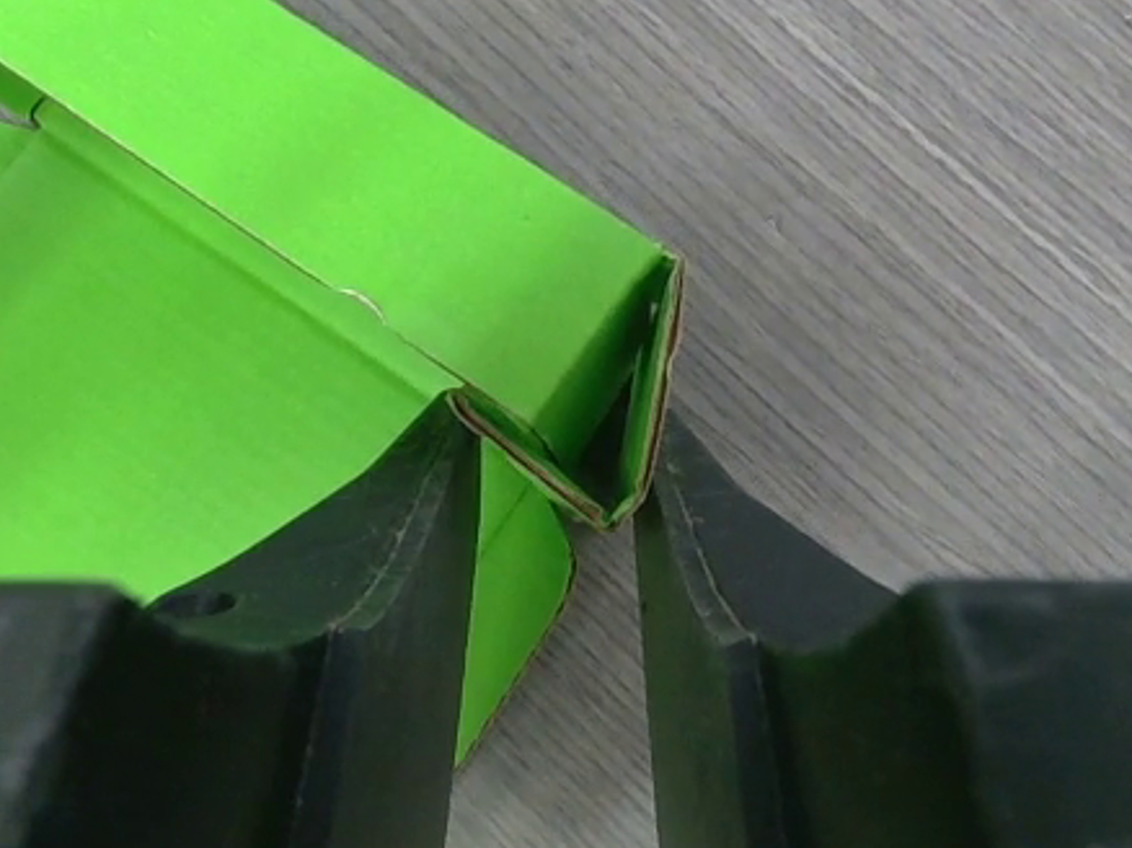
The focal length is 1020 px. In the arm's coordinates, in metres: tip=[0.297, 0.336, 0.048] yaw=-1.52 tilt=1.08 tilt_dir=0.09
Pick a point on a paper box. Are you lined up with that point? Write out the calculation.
Paper box: pixel (99, 332)
Spot straight below the gripper: (553, 426)
Error right in the image ~ -0.083 m
Error up in the image ~ 0.018 m
Image right, in the arm's axes = (cos(yaw), sin(yaw)) = (cos(-1.52), sin(-1.52)) = (0.051, -0.999)
Image up, in the arm's axes = (-sin(yaw), cos(yaw)) = (0.999, 0.051)
Move = error right * image right + error up * image up = -0.083 * (0.051, -0.999) + 0.018 * (0.999, 0.051) = (0.014, 0.084) m
New position = tip + move = (0.297, 0.336) + (0.014, 0.084) = (0.311, 0.420) m
Length of the move = sqrt(0.014**2 + 0.084**2) = 0.085 m
Lined up (within 0.02 m)? 0.085 >= 0.02, so no
